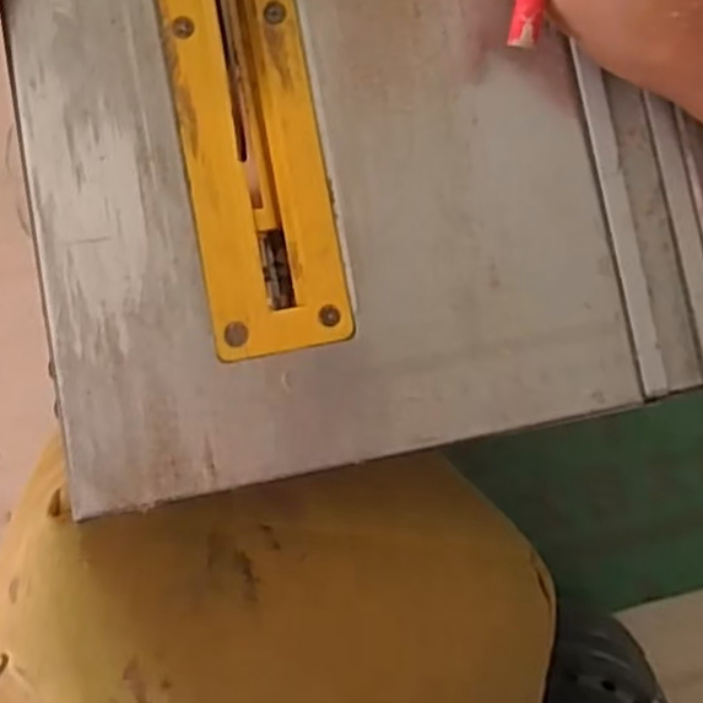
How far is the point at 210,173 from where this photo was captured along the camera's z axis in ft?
0.944

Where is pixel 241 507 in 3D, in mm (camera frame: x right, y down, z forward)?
(-47, 61, 365)

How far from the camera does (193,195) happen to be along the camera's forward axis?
0.287 meters

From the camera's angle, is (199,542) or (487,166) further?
(199,542)

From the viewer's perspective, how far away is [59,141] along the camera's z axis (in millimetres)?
279

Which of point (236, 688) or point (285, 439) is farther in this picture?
point (236, 688)

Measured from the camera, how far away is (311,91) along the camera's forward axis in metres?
0.289

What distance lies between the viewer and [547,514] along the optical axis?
59.6 cm

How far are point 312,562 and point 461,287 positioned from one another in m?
0.136

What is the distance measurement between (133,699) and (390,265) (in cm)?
19.0

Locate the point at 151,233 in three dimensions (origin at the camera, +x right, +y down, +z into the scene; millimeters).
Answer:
(-72, -43, 288)

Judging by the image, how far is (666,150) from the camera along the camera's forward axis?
1.026 feet

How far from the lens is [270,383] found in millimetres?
298

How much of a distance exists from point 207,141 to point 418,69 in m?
0.083

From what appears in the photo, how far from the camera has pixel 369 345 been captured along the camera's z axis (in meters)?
0.303

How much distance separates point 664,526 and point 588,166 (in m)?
0.382

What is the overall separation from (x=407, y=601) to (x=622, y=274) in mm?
160

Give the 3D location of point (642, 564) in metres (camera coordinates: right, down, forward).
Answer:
(0.196, 0.136, 0.617)

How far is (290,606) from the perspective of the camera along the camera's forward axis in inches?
14.10

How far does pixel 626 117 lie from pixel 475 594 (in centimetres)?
20.8
